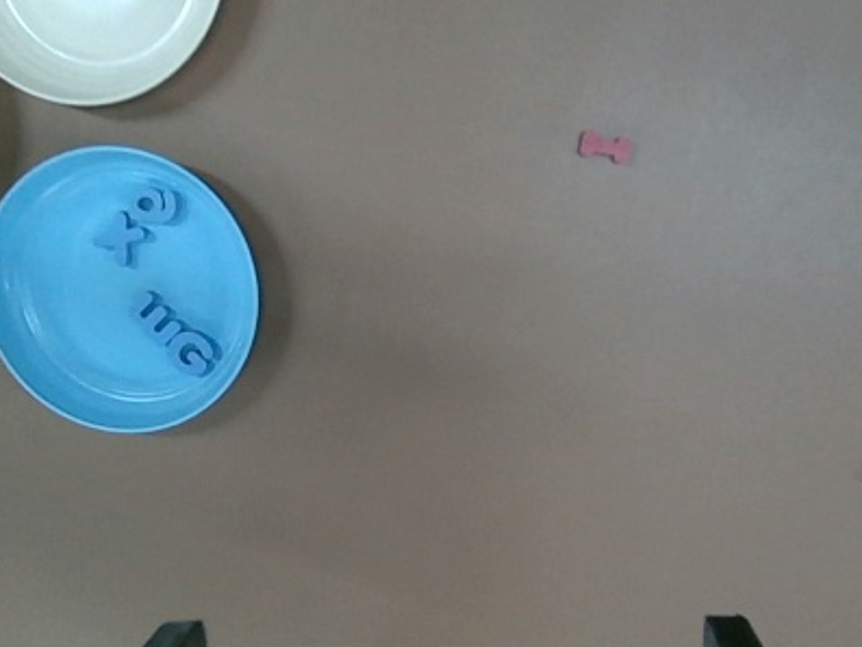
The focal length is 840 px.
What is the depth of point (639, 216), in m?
0.57
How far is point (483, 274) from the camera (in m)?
0.58
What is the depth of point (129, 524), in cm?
62.8
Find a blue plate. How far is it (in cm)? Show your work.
Pixel: (116, 265)
Opposite edges: (118, 146), (118, 430)
Apparent span = 430 - 146 = 284 px
Physical span ≈ 19.7 cm
Distance = focal length * physical span / apparent span = 840 * 19.7 / 284 = 58.3 cm
